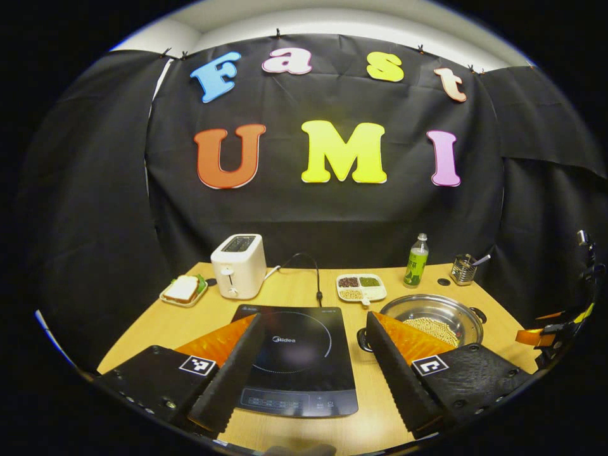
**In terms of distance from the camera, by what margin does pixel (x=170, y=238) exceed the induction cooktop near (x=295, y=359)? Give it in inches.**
20.6

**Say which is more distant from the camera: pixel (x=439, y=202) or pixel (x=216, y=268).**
pixel (x=439, y=202)

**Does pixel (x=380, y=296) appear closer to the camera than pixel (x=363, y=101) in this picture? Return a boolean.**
True

